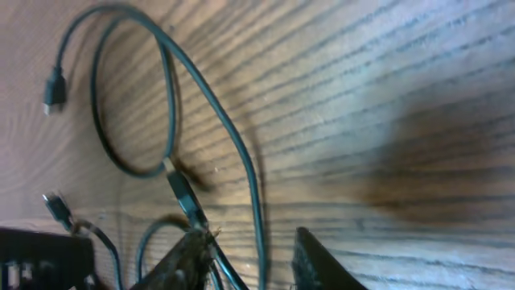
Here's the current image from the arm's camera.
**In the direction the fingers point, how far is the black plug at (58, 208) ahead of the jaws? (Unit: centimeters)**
13.3

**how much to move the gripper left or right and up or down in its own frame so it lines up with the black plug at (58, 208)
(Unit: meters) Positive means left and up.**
0.196, -0.093

